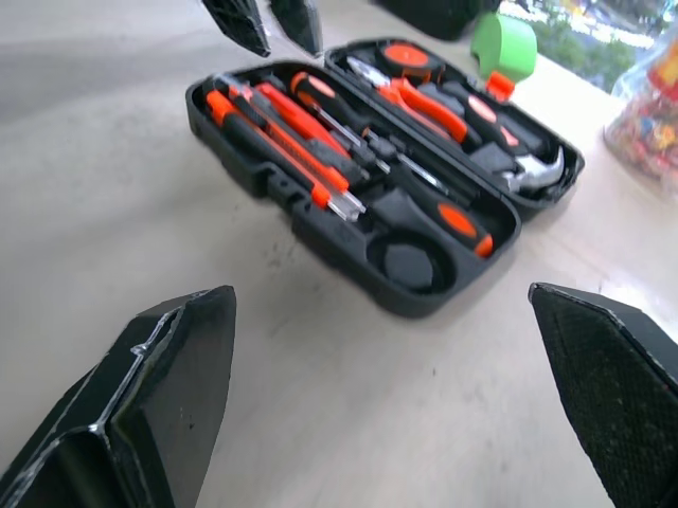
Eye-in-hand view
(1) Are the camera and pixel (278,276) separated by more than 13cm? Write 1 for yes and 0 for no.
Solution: 1
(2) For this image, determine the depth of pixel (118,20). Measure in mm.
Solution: 391mm
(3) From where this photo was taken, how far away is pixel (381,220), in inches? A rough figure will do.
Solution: 11in
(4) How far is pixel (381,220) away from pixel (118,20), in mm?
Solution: 330mm
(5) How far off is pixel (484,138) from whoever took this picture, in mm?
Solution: 374mm
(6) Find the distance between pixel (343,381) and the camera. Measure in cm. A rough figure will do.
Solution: 22cm
